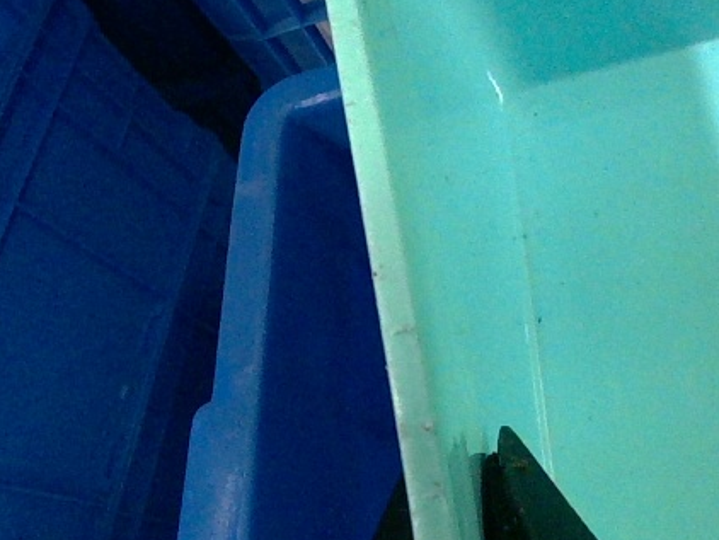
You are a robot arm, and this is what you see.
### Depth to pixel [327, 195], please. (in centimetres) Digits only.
25.4

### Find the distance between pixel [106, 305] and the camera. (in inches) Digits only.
16.0

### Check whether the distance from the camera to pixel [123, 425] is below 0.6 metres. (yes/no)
Yes

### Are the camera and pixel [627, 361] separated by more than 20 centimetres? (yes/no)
No

